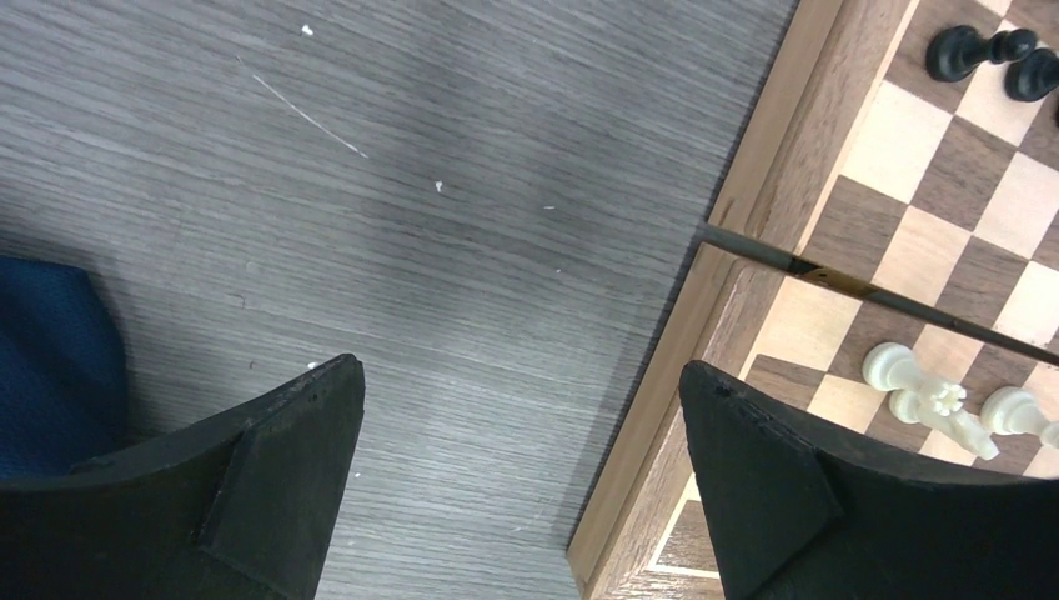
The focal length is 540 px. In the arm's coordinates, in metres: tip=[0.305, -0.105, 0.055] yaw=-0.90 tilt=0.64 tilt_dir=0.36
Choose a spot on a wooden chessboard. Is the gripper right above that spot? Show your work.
Wooden chessboard: at (892, 181)
Spot straight below the gripper: (495, 324)
Error right in the image ~ 0.125 m
Error up in the image ~ 0.049 m
Image right, in the arm's axes = (cos(yaw), sin(yaw)) = (cos(-0.90), sin(-0.90)) = (0.622, -0.783)
Image up, in the arm's axes = (-sin(yaw), cos(yaw)) = (0.783, 0.622)
Move = error right * image right + error up * image up = 0.125 * (0.622, -0.783) + 0.049 * (0.783, 0.622) = (0.116, -0.067) m
Target = tip + move = (0.305, -0.105) + (0.116, -0.067) = (0.421, -0.172) m
Distance to move = sqrt(0.116**2 + (-0.067)**2) = 0.134 m
Lined up (within 0.02 m)? 0.134 >= 0.02, so no
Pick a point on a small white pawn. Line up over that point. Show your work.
Small white pawn: at (1013, 415)
Spot straight below the gripper: (495, 324)
Error right in the image ~ 0.191 m
Error up in the image ~ -0.036 m
Image right, in the arm's axes = (cos(yaw), sin(yaw)) = (cos(-0.90), sin(-0.90)) = (0.622, -0.783)
Image up, in the arm's axes = (-sin(yaw), cos(yaw)) = (0.783, 0.622)
Move = error right * image right + error up * image up = 0.191 * (0.622, -0.783) + (-0.036) * (0.783, 0.622) = (0.091, -0.172) m
Target = tip + move = (0.305, -0.105) + (0.091, -0.172) = (0.396, -0.277) m
Distance to move = sqrt(0.091**2 + (-0.172)**2) = 0.195 m
Already lined up (within 0.02 m)? 0.195 >= 0.02, so no
